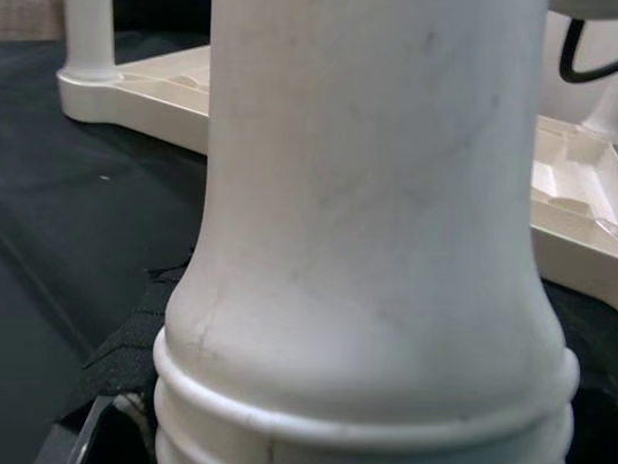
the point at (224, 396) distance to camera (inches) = 2
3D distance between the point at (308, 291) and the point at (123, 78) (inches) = 16
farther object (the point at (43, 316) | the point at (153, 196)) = point at (153, 196)
